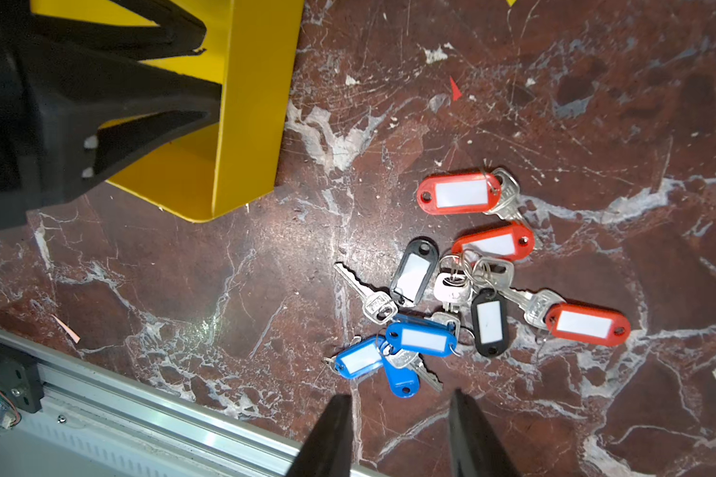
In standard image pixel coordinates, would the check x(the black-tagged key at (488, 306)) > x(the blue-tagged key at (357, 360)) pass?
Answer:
yes
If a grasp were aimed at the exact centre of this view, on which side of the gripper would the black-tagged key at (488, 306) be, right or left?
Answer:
right
